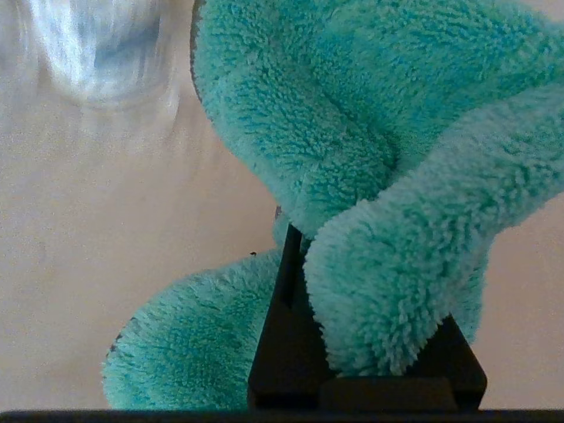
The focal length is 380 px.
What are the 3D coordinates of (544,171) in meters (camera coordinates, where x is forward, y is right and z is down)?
(0.067, 0.049, -0.007)

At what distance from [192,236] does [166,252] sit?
16mm

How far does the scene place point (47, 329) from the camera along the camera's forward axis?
0.590 ft

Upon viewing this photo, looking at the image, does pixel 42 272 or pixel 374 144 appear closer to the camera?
pixel 374 144

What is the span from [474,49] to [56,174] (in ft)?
0.750

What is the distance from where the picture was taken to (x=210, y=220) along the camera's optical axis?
22.4 cm

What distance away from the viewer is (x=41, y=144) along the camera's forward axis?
0.240 m

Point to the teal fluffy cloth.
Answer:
(408, 147)

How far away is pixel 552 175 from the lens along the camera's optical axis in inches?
2.63

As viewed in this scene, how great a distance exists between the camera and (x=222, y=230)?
22.1cm

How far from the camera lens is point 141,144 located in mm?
248

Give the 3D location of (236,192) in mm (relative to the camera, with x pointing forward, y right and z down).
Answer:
(238, -28, -11)

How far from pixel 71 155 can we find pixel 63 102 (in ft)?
0.146

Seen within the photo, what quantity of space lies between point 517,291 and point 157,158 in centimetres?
23.7

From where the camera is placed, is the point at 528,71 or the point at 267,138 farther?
the point at 267,138

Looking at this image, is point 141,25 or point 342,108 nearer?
point 342,108

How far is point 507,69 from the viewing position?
0.255 ft

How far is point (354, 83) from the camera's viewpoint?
0.330 ft
